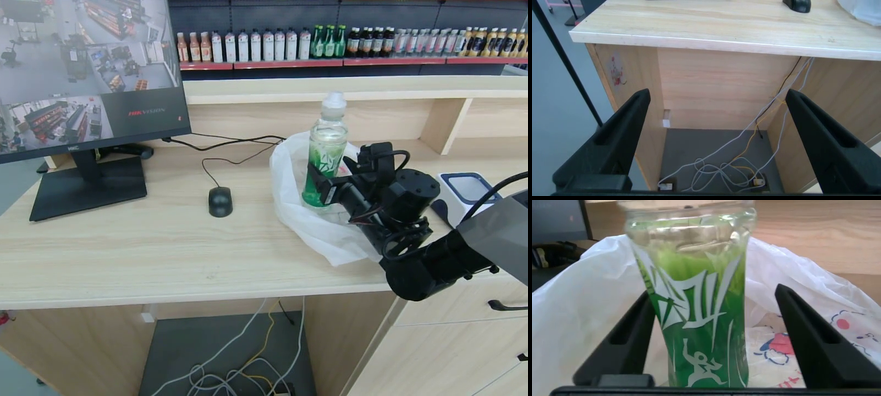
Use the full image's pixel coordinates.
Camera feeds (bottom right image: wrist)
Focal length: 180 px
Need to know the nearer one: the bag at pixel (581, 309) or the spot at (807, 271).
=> bag at pixel (581, 309)
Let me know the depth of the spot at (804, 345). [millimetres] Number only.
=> 89
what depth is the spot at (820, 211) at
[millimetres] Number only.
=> 328
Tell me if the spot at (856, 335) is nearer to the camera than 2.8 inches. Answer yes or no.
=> no
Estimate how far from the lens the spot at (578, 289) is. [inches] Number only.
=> 4.9
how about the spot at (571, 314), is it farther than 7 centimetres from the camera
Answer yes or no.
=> yes
